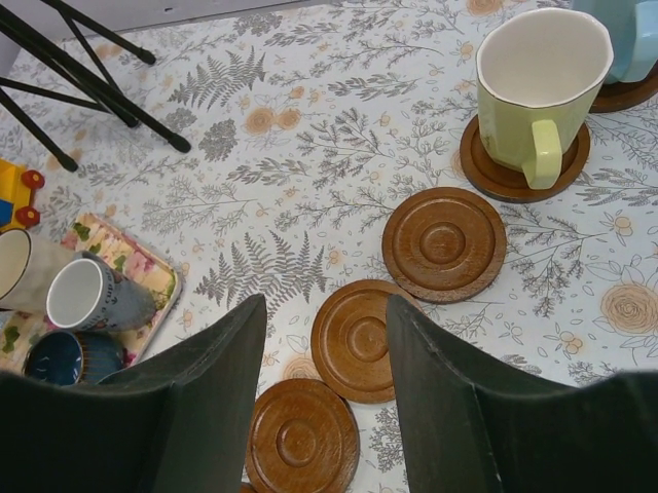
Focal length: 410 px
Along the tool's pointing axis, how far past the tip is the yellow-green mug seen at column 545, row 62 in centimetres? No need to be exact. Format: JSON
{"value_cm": 21}

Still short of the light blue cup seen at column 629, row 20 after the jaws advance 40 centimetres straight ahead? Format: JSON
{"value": false}

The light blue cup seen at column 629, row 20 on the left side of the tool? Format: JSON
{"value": false}

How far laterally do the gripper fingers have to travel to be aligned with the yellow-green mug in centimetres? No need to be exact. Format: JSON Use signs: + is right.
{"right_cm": 16}

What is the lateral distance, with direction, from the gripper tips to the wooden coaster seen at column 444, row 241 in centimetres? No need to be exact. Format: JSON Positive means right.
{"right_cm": 11}

